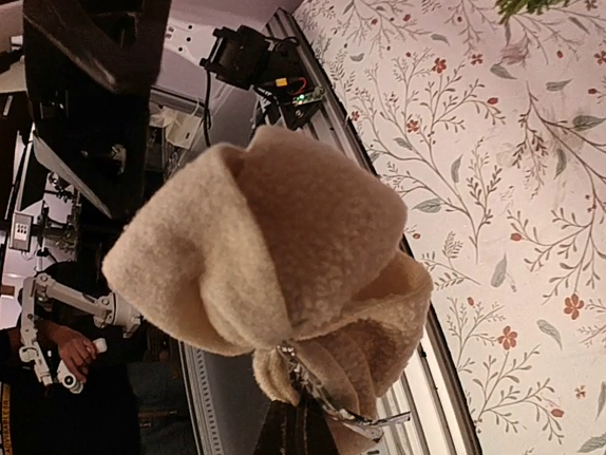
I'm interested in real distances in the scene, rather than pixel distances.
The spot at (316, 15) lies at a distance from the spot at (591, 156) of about 486 mm.
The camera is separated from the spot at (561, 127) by 248 mm.
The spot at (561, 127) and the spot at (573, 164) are 35 mm apart.
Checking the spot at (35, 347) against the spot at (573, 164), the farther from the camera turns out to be the spot at (35, 347).
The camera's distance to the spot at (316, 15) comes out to 541 mm.
